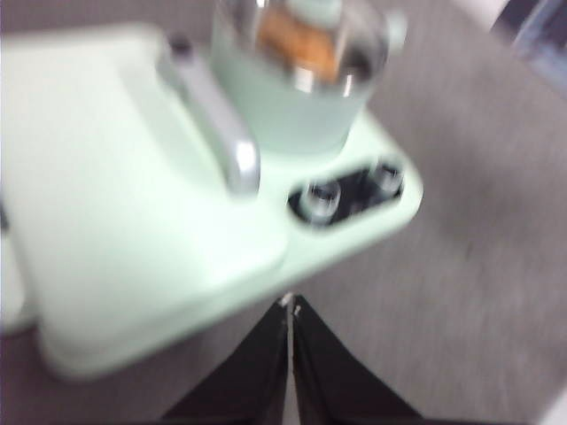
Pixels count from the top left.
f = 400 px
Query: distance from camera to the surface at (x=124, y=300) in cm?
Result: 23.6 cm.
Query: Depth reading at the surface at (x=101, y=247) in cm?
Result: 24.8 cm.
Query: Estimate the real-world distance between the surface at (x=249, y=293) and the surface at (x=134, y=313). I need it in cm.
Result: 9.0 cm.
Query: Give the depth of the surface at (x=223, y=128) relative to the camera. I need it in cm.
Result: 28.4 cm.
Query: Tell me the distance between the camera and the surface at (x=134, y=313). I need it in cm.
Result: 23.4 cm.
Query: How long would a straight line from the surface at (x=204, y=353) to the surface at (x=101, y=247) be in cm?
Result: 12.1 cm.
